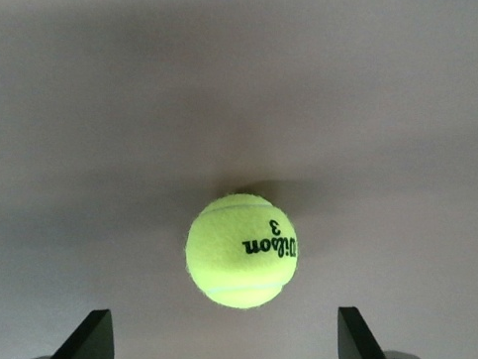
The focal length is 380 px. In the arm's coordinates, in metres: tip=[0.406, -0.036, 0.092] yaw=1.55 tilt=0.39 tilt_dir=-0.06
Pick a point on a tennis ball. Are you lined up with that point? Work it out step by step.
Tennis ball: pixel (240, 250)
Where the gripper would land: (230, 255)
Offset right in the picture ≈ 0.005 m
Offset up in the picture ≈ 0.002 m
Picture right, in the arm's axes = (cos(yaw), sin(yaw)) = (cos(1.55), sin(1.55)) = (0.021, 1.000)
Picture up, in the arm's axes = (-sin(yaw), cos(yaw)) = (-1.000, 0.021)
Move = offset right × picture right + offset up × picture up = 0.005 × (0.021, 1.000) + 0.002 × (-1.000, 0.021) = (-0.002, 0.005) m
New position = tip + move = (0.406, -0.036) + (-0.002, 0.005) = (0.404, -0.031) m
Length of the move = √((-0.002)² + 0.005²) = 0.005 m
Lined up (within 0.02 m)? 0.005 < 0.02, so yes
